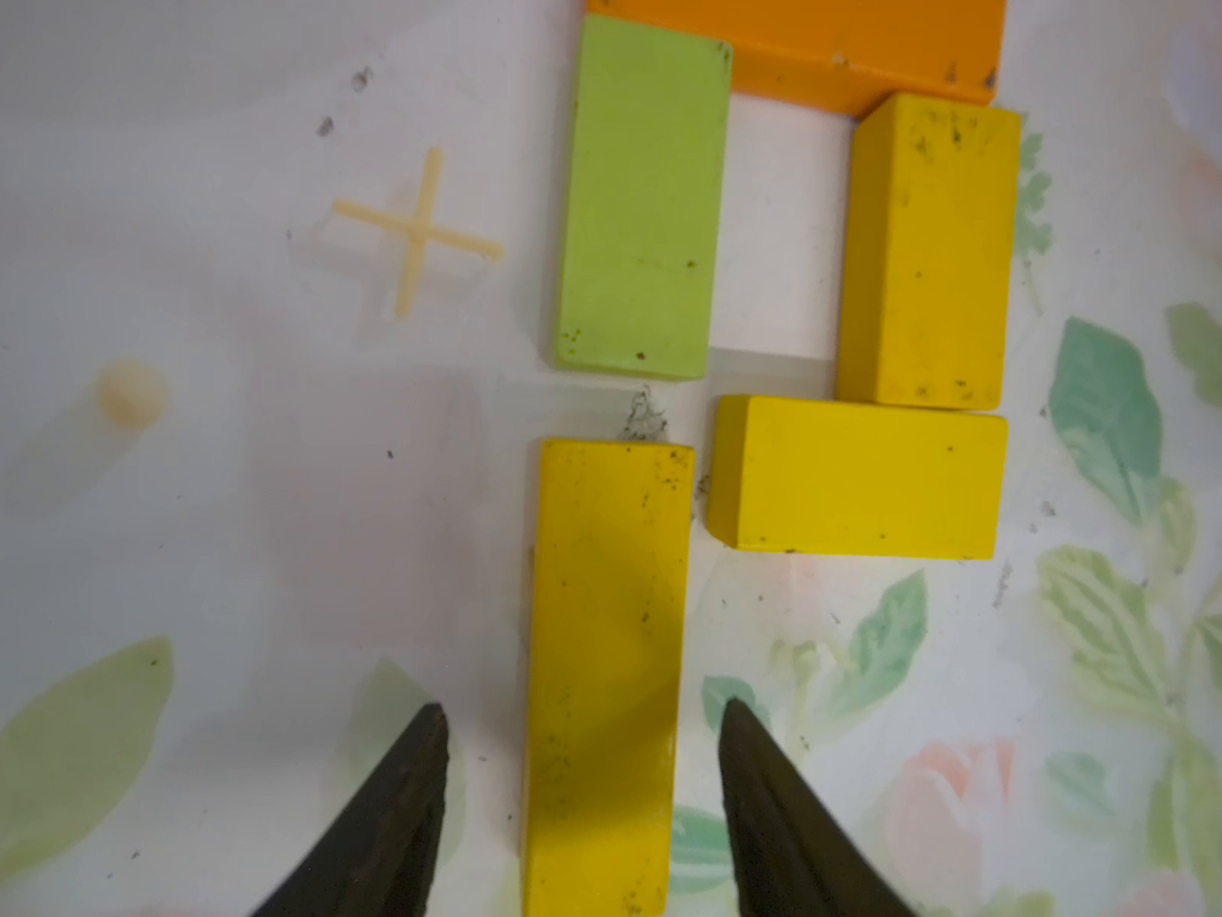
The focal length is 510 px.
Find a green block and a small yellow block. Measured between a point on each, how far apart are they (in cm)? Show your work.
Green block: at (653, 87), depth ~ 9.8 cm
Small yellow block: at (831, 475), depth ~ 10.7 cm
Difference in the image plane ~ 7.9 cm
Depth difference = 10.7 - 9.8 = 0.9 cm
Distance = sqrt(difference in the image plane**2 + depth difference**2) = sqrt(7.9**2 + 0.9**2) = 8.0 cm
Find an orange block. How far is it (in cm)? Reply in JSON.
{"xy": [831, 55], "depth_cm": 10.3}
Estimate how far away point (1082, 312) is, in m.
0.131
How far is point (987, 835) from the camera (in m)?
0.134
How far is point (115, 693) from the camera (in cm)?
10.2
